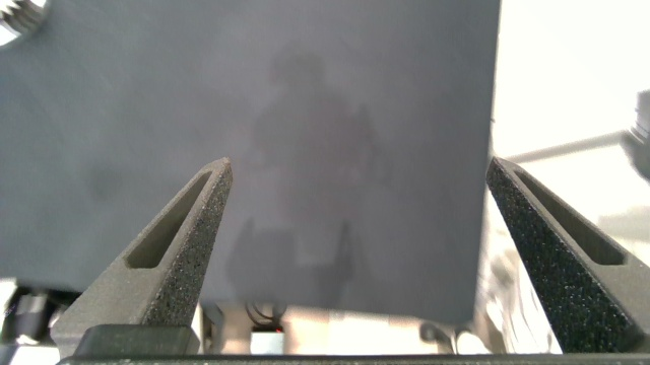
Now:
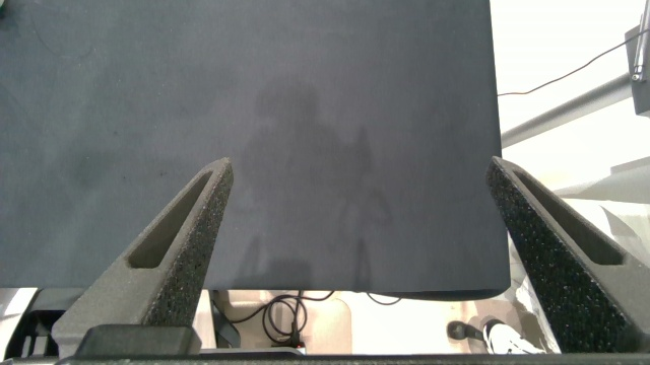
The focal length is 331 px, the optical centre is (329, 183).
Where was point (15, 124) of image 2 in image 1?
[43, 133]
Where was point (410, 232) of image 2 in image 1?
[392, 269]
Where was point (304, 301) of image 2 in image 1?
hidden
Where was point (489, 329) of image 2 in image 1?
[457, 336]
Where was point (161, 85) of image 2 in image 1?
[180, 109]
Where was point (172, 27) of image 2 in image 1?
[195, 52]
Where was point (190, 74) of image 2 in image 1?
[208, 100]
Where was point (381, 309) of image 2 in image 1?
hidden
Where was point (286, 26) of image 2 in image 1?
[303, 62]
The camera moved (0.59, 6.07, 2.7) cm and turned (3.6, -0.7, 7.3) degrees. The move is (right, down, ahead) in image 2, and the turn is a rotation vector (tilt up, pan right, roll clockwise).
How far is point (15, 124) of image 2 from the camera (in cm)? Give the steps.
Match in image 1: (43, 133)
Lens distortion: small
With the camera's turn undone = (43, 133) rotated by (-3.6, 0.7, -7.3) degrees = (48, 190)
Parallax in y = 190 − 124 = 66 px
Pixels from centre = 190 − 183 = 7 px
Depth = (focal length × move down − pixels from centre × move ahead) ÷ parallax = (331 × 6.07 − 7 × 2.7) ÷ 66 = (2009.17 − 18.9) ÷ 66 = 1990.27 ÷ 66 = 30.2 cm
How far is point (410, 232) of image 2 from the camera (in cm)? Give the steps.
Match in image 1: (392, 269)
Lens distortion: small
With the camera's turn undone = (392, 269) rotated by (-3.6, 0.7, -7.3) degrees = (409, 283)
Parallax in y = 283 − 232 = 51 px
Pixels from centre = 283 − 183 = 100 px
Depth = (focal length × move down − pixels from centre × move ahead) ÷ parallax = (331 × 6.07 − 100 × 2.7) ÷ 51 = (2009.17 − 270) ÷ 51 = 1739.17 ÷ 51 = 34.1 cm
